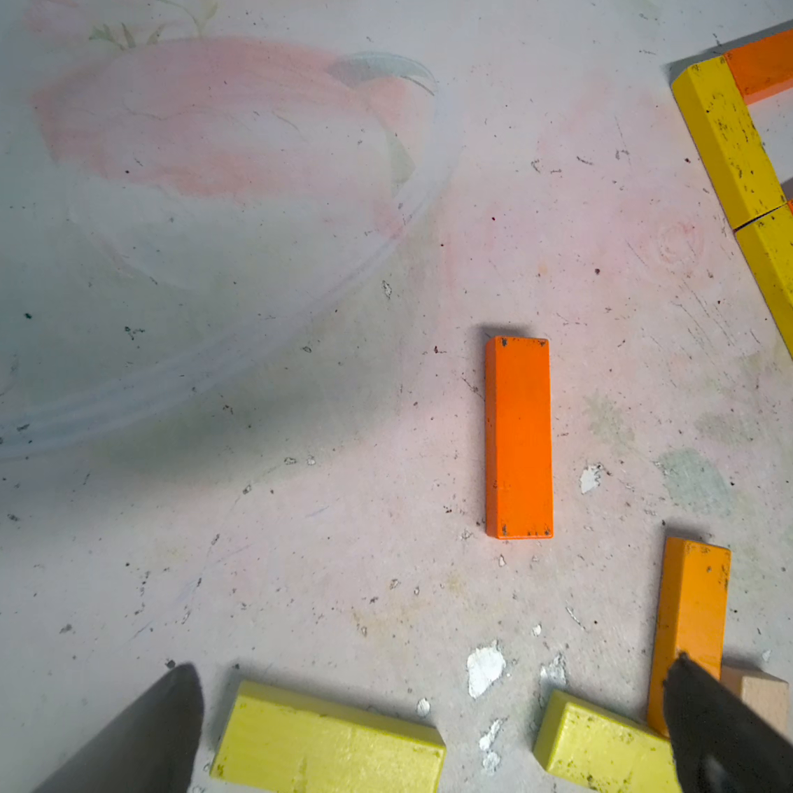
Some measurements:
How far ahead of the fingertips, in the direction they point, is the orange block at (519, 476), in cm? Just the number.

11.6

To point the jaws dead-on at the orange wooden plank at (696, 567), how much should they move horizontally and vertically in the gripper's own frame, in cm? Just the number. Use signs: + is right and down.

[12.9, 8.7]

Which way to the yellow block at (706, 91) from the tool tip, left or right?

right

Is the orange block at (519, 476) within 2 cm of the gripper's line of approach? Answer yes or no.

No

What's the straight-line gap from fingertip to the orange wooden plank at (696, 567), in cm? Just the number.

19.0

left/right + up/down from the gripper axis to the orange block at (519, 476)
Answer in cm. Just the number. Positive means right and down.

[3.9, 4.0]

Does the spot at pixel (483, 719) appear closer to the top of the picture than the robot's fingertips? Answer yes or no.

No

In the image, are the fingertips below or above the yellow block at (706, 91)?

Below

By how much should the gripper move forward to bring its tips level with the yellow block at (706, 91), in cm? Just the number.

24.6

